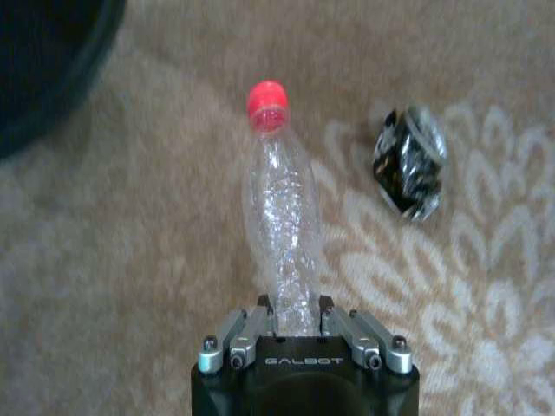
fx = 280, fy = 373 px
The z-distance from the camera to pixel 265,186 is 18.2 cm.
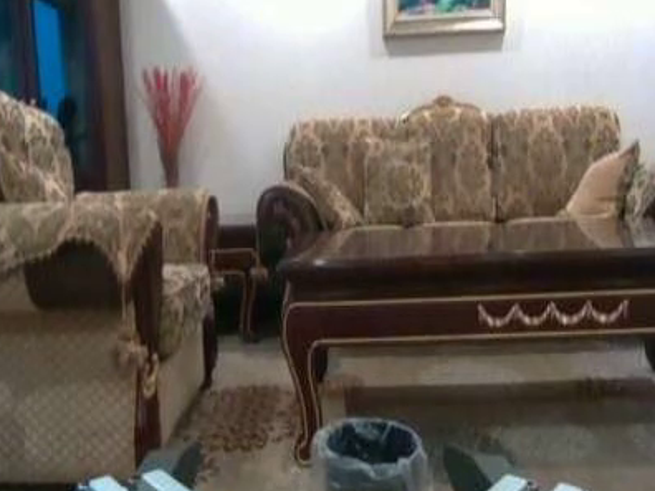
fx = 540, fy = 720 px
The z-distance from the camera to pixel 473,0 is 353.4 cm.
